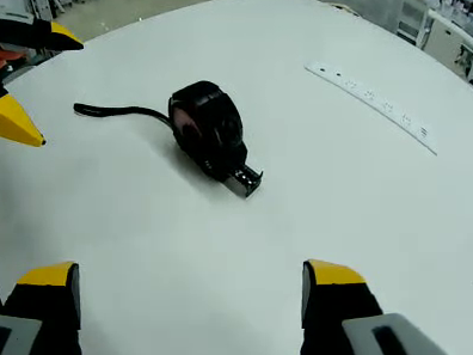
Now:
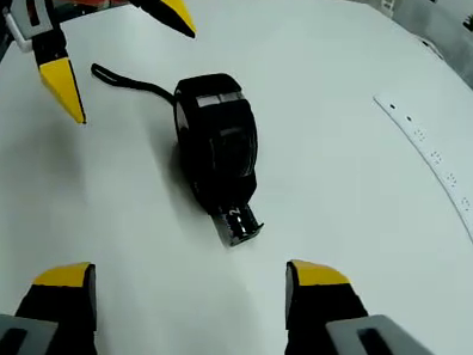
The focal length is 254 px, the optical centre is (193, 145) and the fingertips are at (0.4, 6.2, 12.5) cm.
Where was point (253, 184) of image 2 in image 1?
[245, 150]
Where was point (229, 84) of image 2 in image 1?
[211, 86]
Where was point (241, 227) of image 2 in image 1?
[248, 181]
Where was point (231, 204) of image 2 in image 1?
[234, 169]
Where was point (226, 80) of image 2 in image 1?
[208, 84]
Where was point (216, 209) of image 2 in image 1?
[226, 175]
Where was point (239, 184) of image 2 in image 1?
[235, 153]
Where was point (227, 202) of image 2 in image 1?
[231, 168]
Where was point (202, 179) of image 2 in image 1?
[211, 158]
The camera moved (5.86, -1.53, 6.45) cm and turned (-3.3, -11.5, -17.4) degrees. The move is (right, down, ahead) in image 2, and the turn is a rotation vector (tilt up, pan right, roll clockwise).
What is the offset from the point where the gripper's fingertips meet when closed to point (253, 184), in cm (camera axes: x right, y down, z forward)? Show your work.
Same point in image 1: (245, 150)
Lens distortion: small
Without the rotation = (245, 150) rotated by (3.3, 11.5, 17.4) degrees = (298, 160)
Parallax in x = 298 - 253 = 45 px
Pixels from centre = 298 - 193 = 105 px
Depth = (focal length * move right - pixels from centre * move ahead) / parallax = (254 * 5.86 - 105 * 6.45) / 45 = (1488.44 - 677.25) / 45 = 811.19 / 45 = 18.0 cm
Right of the camera ≈ 4.4 cm
Down from the camera ≈ 2.9 cm
From the fingertips = (right, down, depth) - fingertips = (4.4, 2.9, 18.0) - (0.4, 6.2, 12.5) = (4.0, -3.3, 5.5) cm
Between the fingers? no
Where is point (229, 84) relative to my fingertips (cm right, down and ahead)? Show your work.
Same point in image 1: (211, 86)
Lens distortion: small
Without the rotation = (211, 86) rotated by (3.3, 11.5, 17.4) degrees = (284, 84)
Parallax in x = 284 - 229 = 55 px
Pixels from centre = 284 - 193 = 91 px
Depth = (focal length * move right - pixels from centre * move ahead) / parallax = (254 * 5.86 - 91 * 6.45) / 55 = (1488.44 - 586.95) / 55 = 901.49 / 55 = 16.4 cm
Right of the camera = (x - centre x) * depth / focal length = (229 - 193) * 16.4 / 254 = 2.3 cm
Down from the camera = (y - centre y) * depth / focal length = (84 - 145) * 16.4 / 254 = -3.9 cm
From the fingertips = (right, down, depth) - fingertips = (2.3, -3.9, 16.4) - (0.4, 6.2, 12.5) = (1.9, -10.1, 3.9) cm
Between the fingers? no
